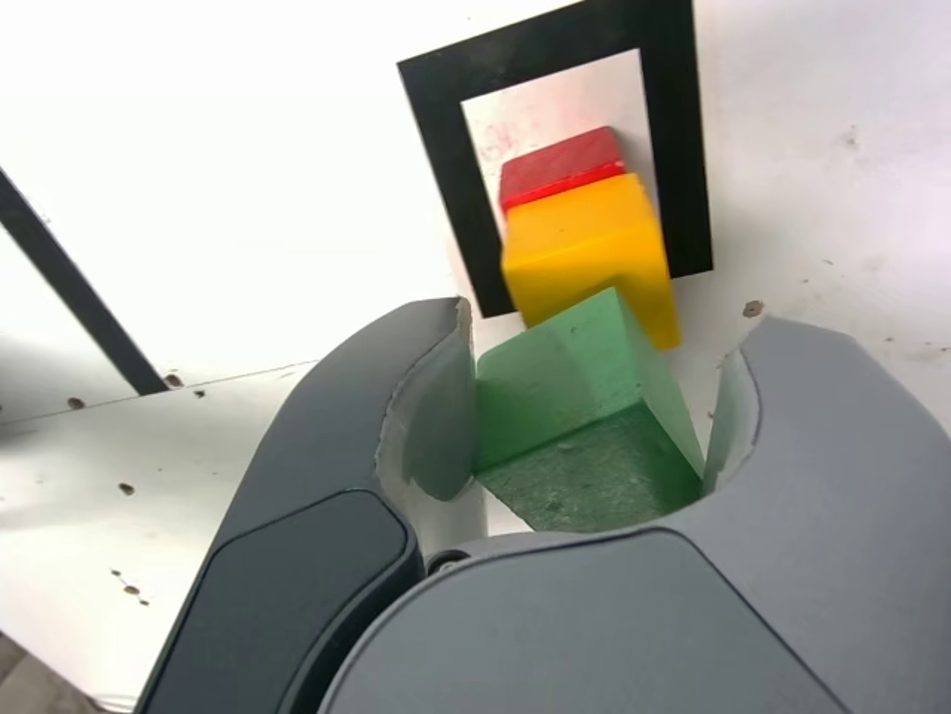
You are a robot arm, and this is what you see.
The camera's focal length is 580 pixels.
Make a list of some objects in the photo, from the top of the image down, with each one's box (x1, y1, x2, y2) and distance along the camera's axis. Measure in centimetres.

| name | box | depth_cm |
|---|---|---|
| red block | [499, 126, 626, 214] | 18.4 |
| yellow block | [502, 174, 679, 348] | 14.9 |

